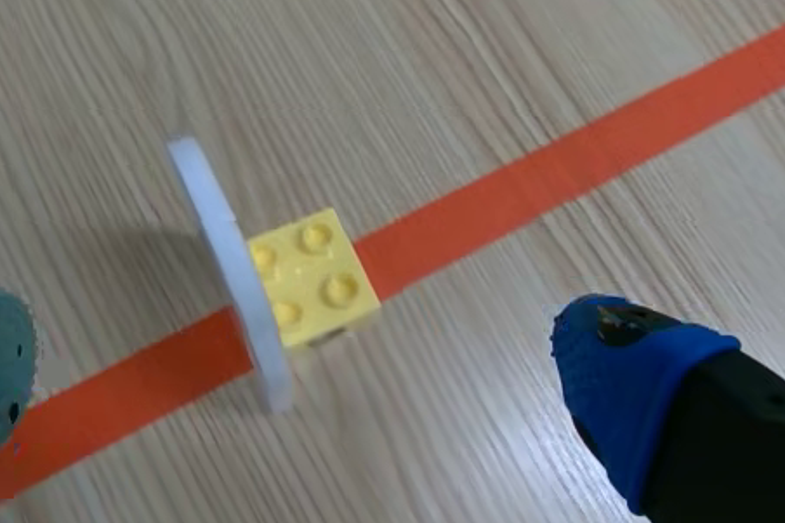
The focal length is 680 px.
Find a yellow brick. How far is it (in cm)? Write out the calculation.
Location: (311, 277)
Opposite edges: (292, 223), (334, 330)
Size in pixels = √((334 - 292)² + (330 - 223)²) = 115 px
Real size ≈ 3.3 cm
Distance = focal length · real size / size in pixels = 680 · 3.3 / 115 = 19.5 cm
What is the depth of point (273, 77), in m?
0.228
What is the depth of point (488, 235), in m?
0.219
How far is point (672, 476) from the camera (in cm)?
9.0
